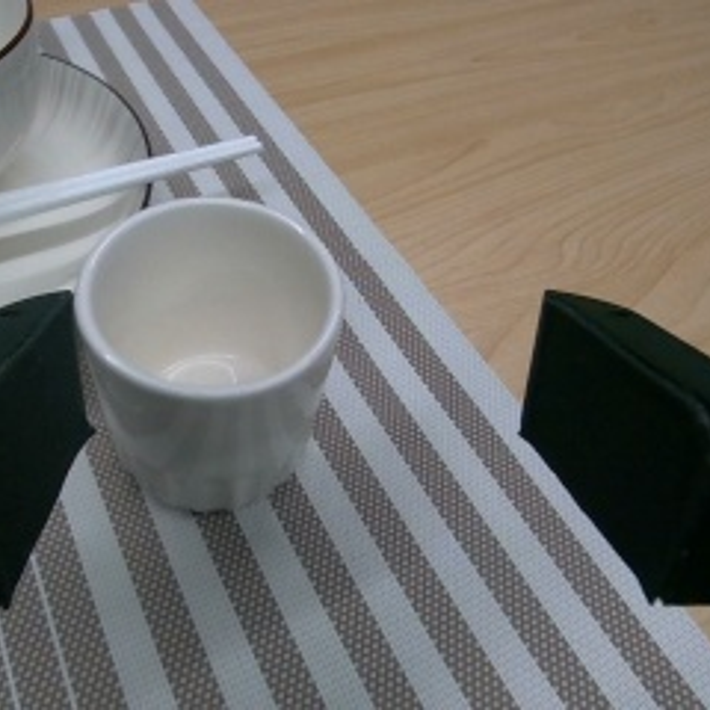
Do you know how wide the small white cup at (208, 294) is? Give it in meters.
0.058 meters
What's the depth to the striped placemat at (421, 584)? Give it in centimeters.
18.3 centimeters
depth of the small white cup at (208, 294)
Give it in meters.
0.198 meters
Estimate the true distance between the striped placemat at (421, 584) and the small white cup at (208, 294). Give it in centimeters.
10.6 centimeters
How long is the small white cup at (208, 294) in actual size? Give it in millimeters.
88 millimeters
